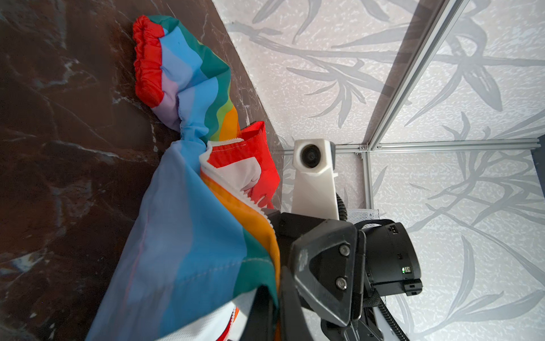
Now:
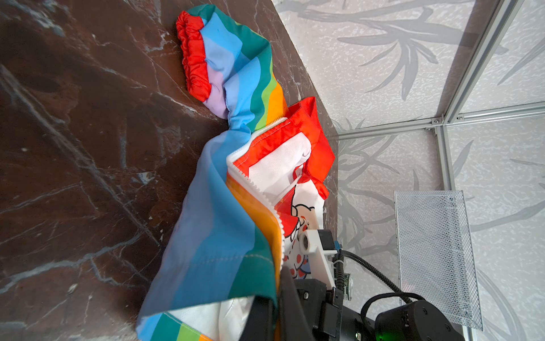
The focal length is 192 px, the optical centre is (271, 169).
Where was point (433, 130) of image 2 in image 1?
[360, 154]
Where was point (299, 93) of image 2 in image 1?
[248, 116]
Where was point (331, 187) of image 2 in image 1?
[275, 203]
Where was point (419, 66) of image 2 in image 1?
[352, 103]
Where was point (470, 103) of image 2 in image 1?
[386, 136]
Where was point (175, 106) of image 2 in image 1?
[84, 155]
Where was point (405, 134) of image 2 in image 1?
[339, 155]
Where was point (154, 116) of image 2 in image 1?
[47, 173]
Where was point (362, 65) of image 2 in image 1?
[307, 94]
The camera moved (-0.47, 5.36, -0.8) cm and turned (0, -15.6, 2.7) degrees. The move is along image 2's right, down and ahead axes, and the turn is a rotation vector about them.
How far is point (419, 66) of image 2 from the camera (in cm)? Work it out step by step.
Match in image 1: (352, 103)
Lens distortion: small, but non-square pixels can throw off triangulation
Depth by eye ~ 52.7 cm
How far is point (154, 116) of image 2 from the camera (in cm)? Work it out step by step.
Match in image 1: (47, 173)
Lens distortion: small
With the camera's turn undone = (47, 173) rotated by (0, 15.6, -2.7) degrees = (143, 179)
Disparity in y = 179 - 116 = 63 px
Pixels from centre = 179 - 169 = 10 px
Depth = (focal length * move down - pixels from centre * move ahead) / disparity = (192 * 5.36 - 10 * (-0.8)) / 63 = (1029.12 - (-8)) / 63 = 1037.12 / 63 = 16.5 cm
